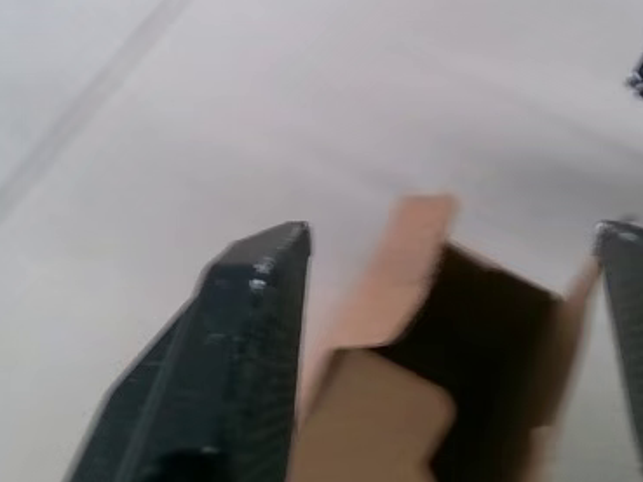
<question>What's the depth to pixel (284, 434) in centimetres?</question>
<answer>approximately 8.0 cm</answer>
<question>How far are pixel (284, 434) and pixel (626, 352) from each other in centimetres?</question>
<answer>approximately 4.8 cm</answer>
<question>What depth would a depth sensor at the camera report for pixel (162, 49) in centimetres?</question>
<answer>approximately 34.5 cm</answer>
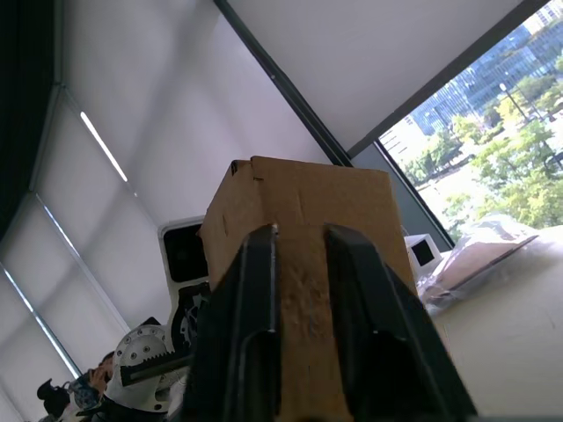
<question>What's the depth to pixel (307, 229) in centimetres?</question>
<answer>approximately 11.3 cm</answer>
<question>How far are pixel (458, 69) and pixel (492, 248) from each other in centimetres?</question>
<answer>approximately 47.5 cm</answer>
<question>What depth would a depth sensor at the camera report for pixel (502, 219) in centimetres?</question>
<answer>approximately 58.8 cm</answer>
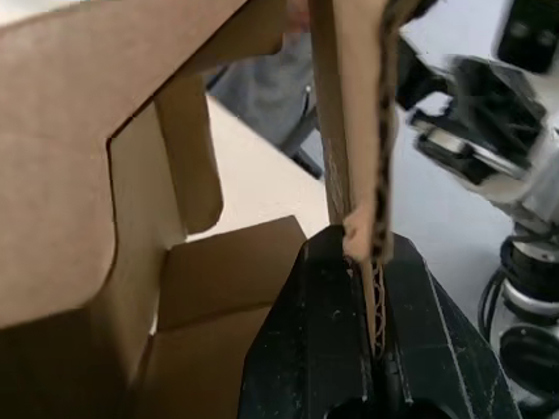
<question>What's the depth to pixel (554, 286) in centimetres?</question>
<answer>approximately 37.5 cm</answer>
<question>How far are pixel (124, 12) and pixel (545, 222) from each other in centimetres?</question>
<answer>approximately 33.3 cm</answer>
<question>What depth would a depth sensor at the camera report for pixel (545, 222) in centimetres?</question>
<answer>approximately 33.0 cm</answer>
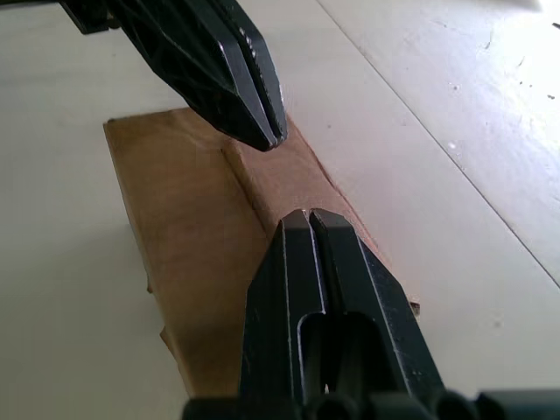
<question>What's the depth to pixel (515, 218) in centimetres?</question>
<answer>approximately 19.9 cm</answer>
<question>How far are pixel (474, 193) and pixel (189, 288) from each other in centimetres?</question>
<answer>approximately 18.5 cm</answer>
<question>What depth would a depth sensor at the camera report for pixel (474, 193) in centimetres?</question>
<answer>approximately 20.7 cm</answer>
